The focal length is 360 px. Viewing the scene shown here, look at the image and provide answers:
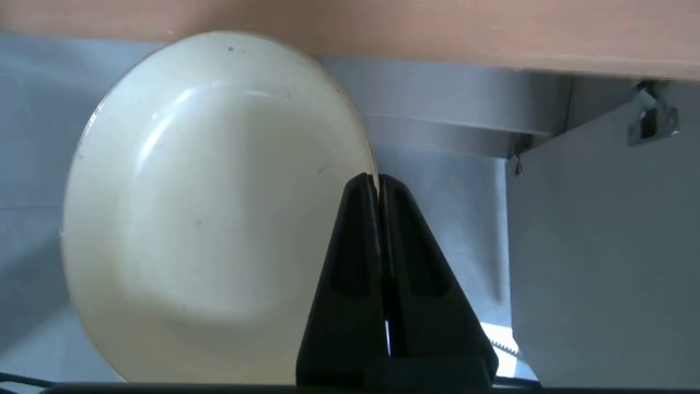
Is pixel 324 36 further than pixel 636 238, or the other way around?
pixel 636 238

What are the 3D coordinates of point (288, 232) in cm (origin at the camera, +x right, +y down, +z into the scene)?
(-2.8, 1.7, 16.8)

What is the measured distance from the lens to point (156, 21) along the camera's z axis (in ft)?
0.667

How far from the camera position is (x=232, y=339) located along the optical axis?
166mm

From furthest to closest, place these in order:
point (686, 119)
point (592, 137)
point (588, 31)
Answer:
point (592, 137), point (686, 119), point (588, 31)

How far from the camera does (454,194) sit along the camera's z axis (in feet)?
3.004

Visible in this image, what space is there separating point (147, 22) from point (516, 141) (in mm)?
682

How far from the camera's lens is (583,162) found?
391 mm

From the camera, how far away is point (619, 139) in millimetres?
322

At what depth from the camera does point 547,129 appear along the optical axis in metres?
0.475

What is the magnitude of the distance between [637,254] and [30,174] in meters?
0.771

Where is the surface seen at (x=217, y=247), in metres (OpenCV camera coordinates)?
(-0.065, 0.025, 0.176)

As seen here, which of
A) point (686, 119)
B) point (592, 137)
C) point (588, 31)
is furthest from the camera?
point (592, 137)

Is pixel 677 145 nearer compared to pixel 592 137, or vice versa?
pixel 677 145

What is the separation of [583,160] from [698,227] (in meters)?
0.180

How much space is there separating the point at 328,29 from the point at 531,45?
0.098 m

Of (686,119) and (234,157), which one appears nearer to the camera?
(234,157)

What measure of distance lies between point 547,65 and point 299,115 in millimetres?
115

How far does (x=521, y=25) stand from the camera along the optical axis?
0.165 m

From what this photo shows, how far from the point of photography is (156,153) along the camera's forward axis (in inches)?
7.25

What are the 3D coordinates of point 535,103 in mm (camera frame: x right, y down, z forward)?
(252, -125, 480)

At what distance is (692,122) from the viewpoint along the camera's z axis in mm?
234

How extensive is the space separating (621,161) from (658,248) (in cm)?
8.9
